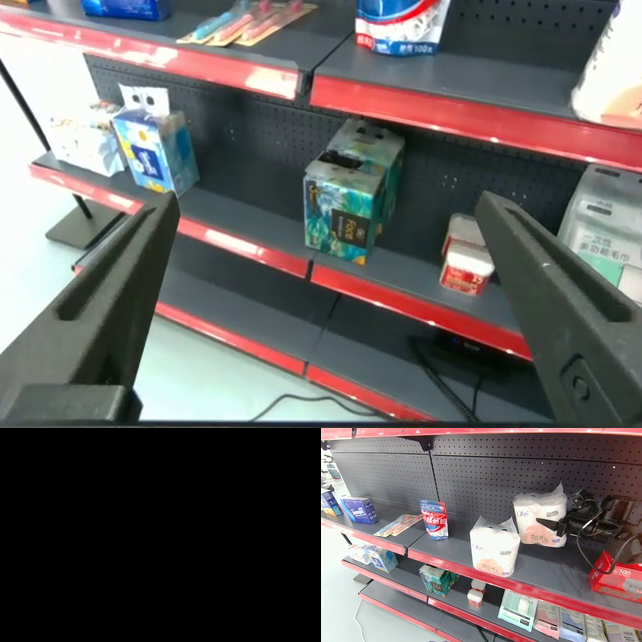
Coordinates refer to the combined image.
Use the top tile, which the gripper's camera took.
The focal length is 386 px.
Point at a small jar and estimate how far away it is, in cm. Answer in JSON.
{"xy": [469, 256], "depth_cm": 70.1}
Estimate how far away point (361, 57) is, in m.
0.55
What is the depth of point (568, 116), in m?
0.42
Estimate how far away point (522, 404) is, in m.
0.94
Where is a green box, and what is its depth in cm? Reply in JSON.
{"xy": [351, 196], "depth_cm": 67.6}
